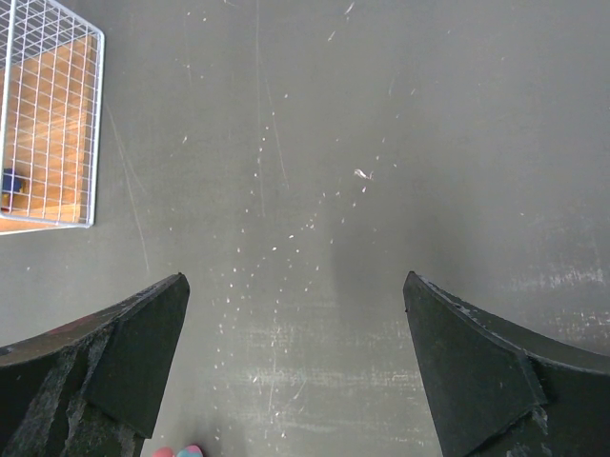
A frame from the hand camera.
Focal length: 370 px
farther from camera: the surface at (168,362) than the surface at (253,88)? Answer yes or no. no
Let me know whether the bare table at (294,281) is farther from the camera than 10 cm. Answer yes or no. yes
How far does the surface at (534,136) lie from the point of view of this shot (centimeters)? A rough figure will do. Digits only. 21
